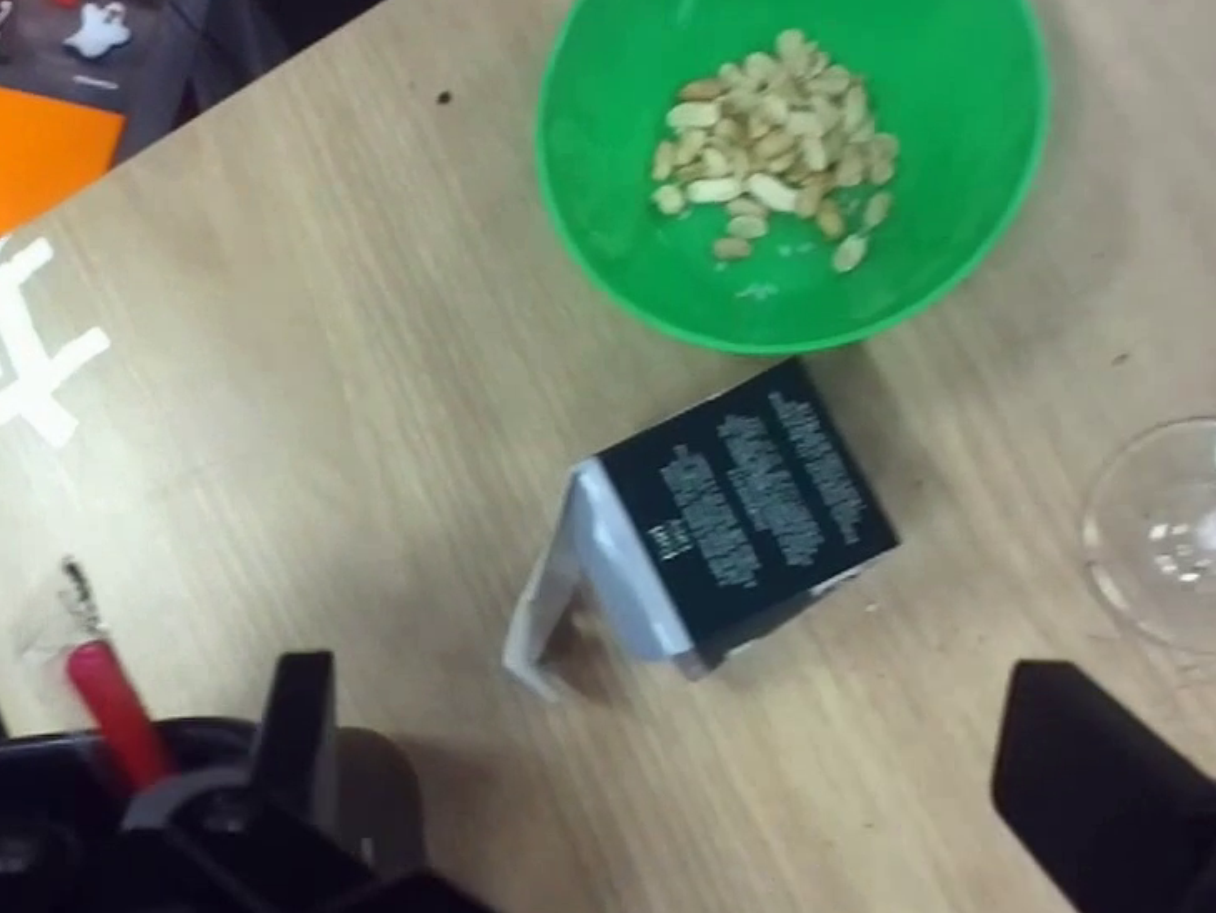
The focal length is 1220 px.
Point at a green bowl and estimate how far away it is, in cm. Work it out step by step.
Location: (918, 14)
Endpoints: (537, 149), (1041, 149)
Apparent span = 1041 − 537 = 504 px
Actual span ≈ 15.9 cm
Distance from the camera = focal length × actual span / apparent span = 1220 × 15.9 / 504 = 38.5 cm
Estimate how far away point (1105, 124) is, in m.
0.438
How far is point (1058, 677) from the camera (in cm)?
14.9
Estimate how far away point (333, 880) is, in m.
0.101
